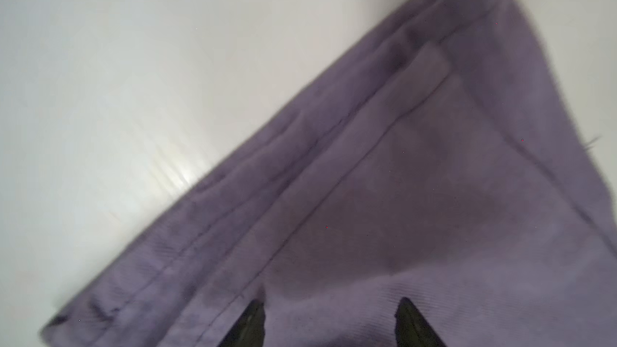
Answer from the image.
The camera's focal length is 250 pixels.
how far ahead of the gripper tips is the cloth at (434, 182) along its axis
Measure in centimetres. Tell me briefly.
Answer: Still 3 cm.
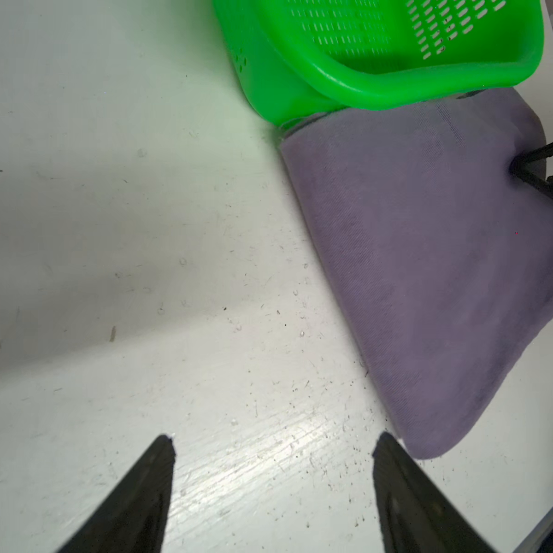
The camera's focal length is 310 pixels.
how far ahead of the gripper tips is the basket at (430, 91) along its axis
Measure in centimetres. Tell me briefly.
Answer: Still 14 cm.
